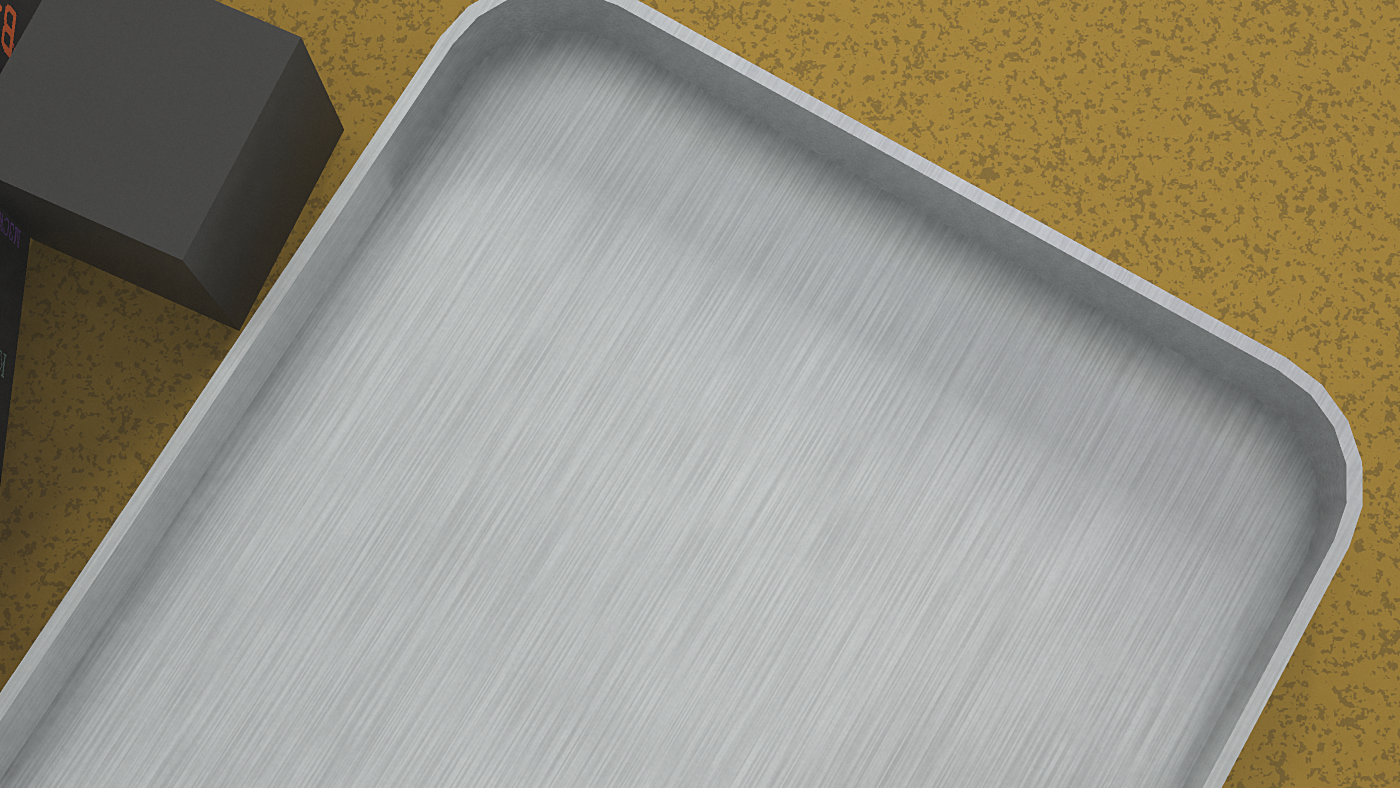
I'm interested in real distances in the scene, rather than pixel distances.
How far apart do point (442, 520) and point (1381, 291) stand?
0.613 feet

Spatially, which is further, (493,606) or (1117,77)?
(1117,77)

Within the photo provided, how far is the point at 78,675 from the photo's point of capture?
393 millimetres

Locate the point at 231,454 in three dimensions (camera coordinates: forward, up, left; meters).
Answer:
(0.403, -0.012, 0.089)

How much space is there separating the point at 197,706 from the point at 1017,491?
158 millimetres

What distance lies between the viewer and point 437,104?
1.356 feet

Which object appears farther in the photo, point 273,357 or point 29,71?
point 273,357

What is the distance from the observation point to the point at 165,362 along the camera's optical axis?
0.411 metres

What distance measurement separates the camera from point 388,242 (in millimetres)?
413

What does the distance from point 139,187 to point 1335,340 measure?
0.226m

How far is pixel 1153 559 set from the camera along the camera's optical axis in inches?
15.63

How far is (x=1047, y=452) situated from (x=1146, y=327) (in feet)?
0.100

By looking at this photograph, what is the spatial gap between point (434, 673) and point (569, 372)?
6.2 centimetres

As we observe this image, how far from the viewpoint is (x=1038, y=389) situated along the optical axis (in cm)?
40.5

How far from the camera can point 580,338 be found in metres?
0.408

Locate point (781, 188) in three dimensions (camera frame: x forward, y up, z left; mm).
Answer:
(415, 40, -16)

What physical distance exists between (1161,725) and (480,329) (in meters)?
0.148

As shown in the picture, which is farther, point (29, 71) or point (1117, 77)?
point (1117, 77)

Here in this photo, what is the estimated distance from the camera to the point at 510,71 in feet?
1.383

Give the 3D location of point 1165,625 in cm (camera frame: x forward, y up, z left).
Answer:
(39.4, -4.3, -8.7)

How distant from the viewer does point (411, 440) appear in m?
0.403
